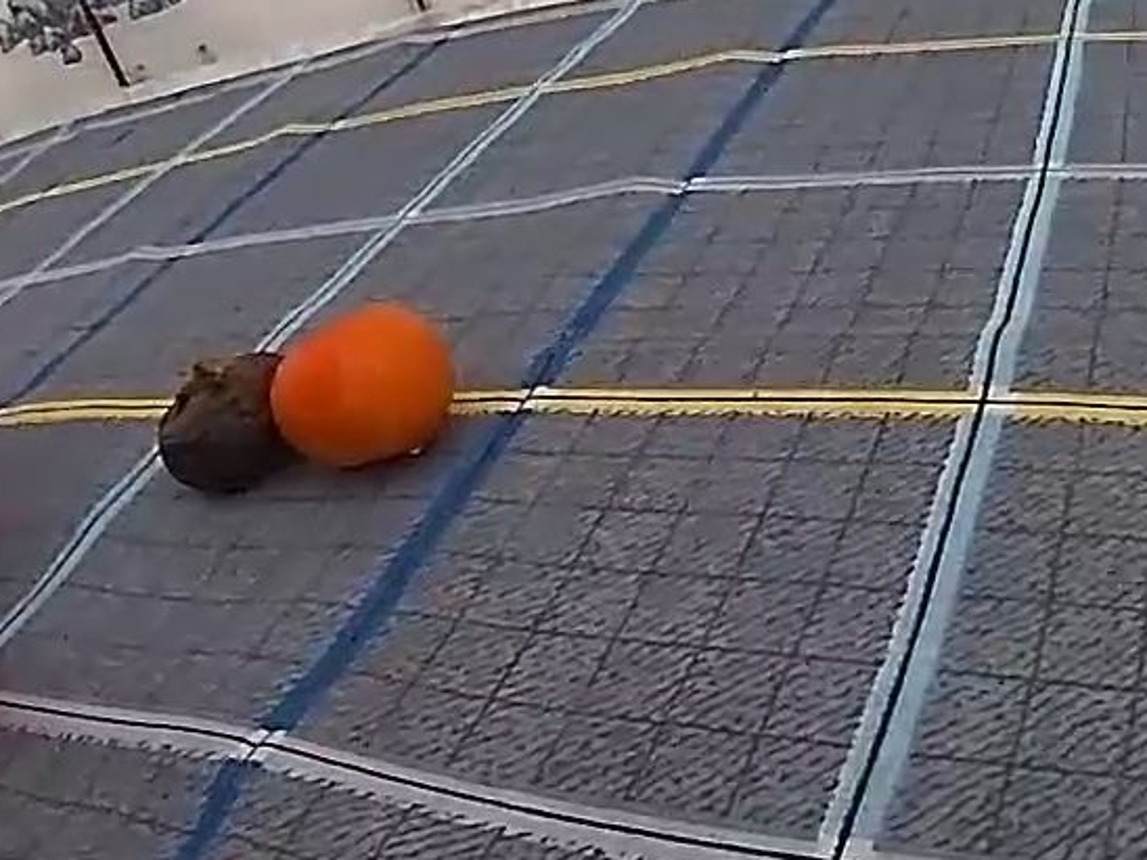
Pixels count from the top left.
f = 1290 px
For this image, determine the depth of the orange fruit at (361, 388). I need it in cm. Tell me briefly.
The depth of the orange fruit at (361, 388) is 27.2 cm.
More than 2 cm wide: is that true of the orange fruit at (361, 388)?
Yes.
